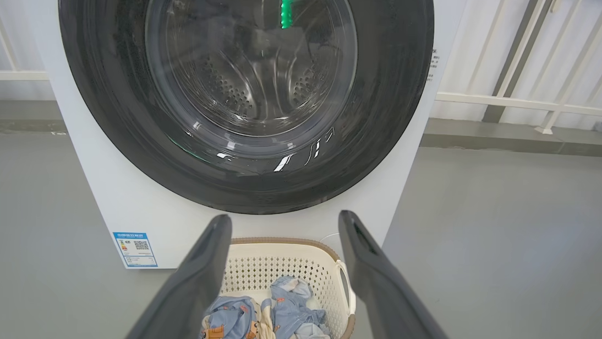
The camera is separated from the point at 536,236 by 813 mm.
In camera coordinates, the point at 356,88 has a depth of 406 mm.
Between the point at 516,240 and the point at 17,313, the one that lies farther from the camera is the point at 516,240.
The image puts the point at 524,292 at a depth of 630 mm.
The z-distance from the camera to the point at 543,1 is 1113 mm.
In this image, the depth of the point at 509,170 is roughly 1167 mm.
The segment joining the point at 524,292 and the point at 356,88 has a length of 642 mm.
